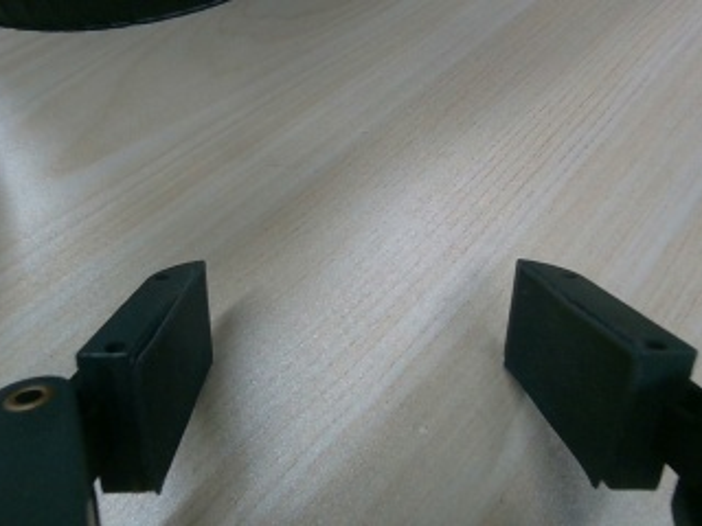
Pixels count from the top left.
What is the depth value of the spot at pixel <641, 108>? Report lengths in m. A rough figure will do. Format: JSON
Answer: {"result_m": 0.16}
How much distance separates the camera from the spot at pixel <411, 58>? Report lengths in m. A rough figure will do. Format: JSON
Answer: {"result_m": 0.16}
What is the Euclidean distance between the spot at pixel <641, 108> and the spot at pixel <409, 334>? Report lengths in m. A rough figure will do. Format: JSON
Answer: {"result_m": 0.11}
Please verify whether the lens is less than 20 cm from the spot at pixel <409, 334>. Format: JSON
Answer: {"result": true}
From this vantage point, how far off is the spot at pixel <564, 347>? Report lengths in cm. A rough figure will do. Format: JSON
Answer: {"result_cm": 8}
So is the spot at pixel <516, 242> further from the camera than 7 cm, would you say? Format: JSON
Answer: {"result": true}
